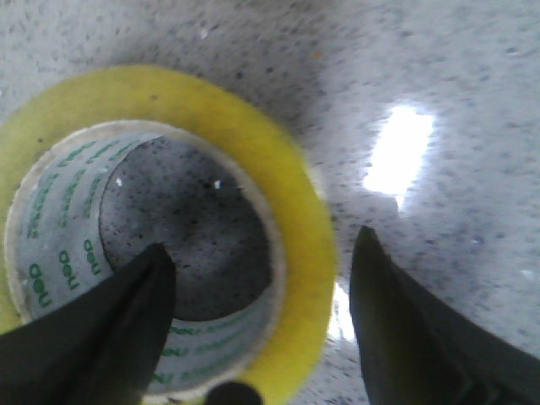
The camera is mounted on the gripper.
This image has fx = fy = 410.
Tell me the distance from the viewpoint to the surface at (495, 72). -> 14.5 cm
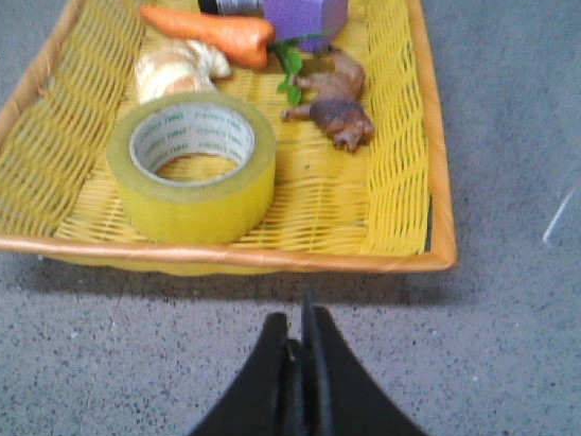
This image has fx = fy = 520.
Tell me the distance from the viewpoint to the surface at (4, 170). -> 32.7 cm
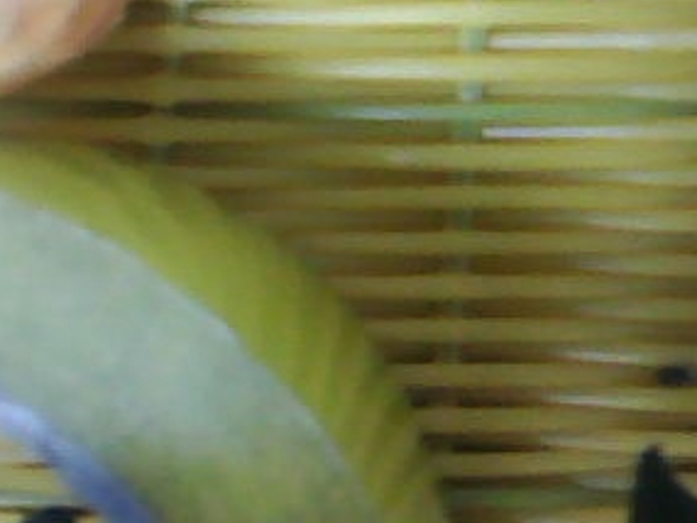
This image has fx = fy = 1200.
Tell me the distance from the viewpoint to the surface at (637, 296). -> 14.1 cm
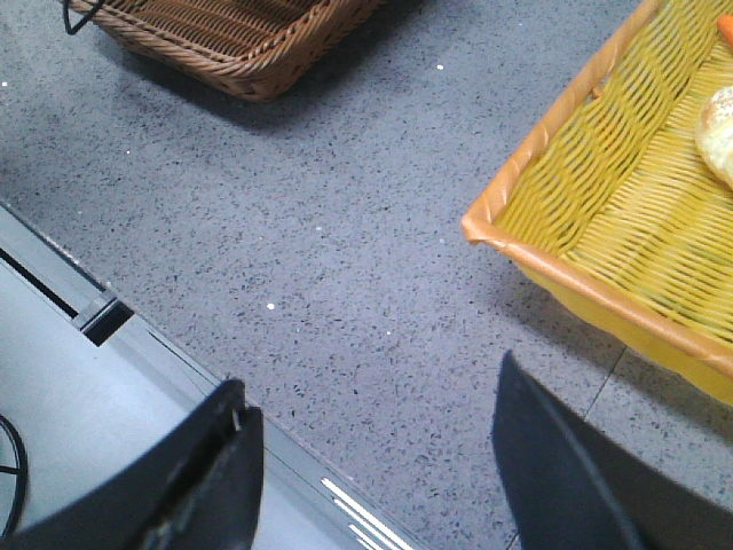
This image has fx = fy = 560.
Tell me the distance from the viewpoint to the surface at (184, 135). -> 42.9 cm
